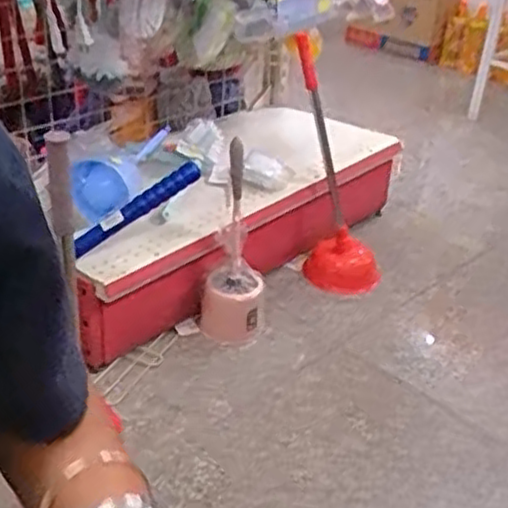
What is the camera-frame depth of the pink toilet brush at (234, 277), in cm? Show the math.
Edges: (241, 140), (206, 336)
Actual span parallel to the image plane ~ 34.3 cm
Span in pixels = sqrt((241 - 206)**2 + (336 - 140)**2) = 199 px
Focal length ~ 730 px
Depth = focal length * actual span / span in pixels = 730 * 34.3 / 199 = 125.8 cm
